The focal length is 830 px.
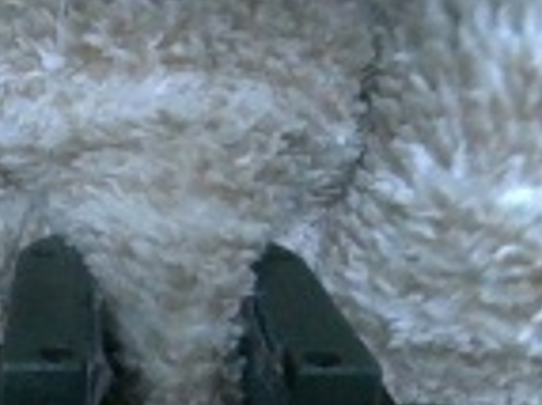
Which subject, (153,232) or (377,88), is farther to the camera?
(377,88)

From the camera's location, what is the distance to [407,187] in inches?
4.51

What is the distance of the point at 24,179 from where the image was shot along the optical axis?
11.0cm

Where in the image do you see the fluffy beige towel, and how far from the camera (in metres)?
(180, 172), 0.107 metres

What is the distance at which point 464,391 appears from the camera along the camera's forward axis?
10.9 centimetres

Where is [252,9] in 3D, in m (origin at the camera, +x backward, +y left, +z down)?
(-0.124, 0.003, -0.028)

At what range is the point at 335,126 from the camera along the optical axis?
0.380ft

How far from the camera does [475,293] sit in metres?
0.11

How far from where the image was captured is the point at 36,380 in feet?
0.24

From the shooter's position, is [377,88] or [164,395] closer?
[164,395]

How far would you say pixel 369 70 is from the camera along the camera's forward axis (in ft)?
0.41

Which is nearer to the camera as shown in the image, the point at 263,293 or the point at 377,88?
the point at 263,293

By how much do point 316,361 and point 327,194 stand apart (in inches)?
1.55

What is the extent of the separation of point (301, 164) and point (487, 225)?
0.93 inches

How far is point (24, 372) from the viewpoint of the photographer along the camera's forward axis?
7.3 centimetres

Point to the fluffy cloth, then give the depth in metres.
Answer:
(180, 100), 0.111 metres

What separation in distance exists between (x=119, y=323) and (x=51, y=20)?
48 millimetres

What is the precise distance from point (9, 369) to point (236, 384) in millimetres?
29

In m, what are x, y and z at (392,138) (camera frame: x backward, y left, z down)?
(-0.119, -0.015, -0.008)
